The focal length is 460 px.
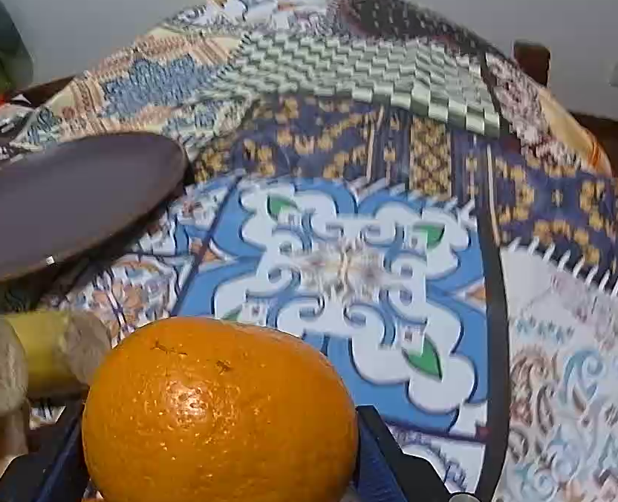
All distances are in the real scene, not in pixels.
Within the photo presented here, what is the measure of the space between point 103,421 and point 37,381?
0.305 feet

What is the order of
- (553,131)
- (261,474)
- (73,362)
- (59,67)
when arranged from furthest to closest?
(59,67) > (553,131) > (73,362) > (261,474)

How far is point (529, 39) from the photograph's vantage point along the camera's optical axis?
4.154 feet

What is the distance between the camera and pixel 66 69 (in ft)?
4.785

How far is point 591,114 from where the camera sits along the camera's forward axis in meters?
1.398

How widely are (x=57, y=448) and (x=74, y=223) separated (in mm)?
204

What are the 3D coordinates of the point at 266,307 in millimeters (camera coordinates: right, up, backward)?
(-17, -23, -184)

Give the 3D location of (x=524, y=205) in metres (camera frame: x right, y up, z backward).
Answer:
(0.123, 0.028, -0.239)

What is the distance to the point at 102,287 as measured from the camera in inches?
8.14

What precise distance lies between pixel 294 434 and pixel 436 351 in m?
0.098

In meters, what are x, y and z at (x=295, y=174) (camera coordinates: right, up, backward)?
(-0.007, 0.044, -0.264)

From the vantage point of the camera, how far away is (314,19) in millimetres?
506

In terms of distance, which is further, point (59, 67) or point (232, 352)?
point (59, 67)

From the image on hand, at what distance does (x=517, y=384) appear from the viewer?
0.160 metres

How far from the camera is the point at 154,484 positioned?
0.078 meters

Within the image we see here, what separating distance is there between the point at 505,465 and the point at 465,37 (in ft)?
1.642

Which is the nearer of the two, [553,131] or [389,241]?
[389,241]

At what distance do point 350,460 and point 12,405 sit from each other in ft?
0.306

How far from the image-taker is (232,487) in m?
0.079

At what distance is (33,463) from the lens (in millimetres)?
74

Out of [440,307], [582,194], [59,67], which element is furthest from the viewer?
[59,67]

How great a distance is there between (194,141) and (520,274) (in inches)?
9.34

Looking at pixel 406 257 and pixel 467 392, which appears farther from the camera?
pixel 406 257
